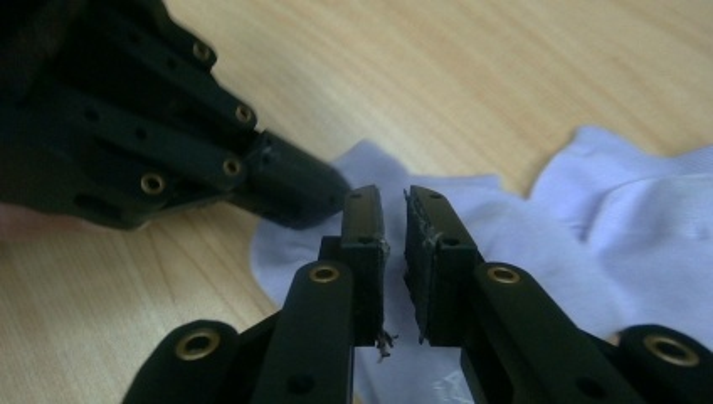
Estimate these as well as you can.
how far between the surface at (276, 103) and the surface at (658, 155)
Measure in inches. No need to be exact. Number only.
7
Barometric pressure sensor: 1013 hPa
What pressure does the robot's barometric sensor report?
The barometric sensor reports a pressure of 1013 hPa.
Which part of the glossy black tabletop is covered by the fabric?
The tabletop isn't glossy black; it's a pale wood-grain surface, and the fabric covers part of its middle and right side.
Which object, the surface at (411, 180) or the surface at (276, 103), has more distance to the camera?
surface at (276, 103)
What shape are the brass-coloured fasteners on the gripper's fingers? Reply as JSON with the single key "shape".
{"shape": "round"}
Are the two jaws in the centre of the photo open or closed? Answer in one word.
Open
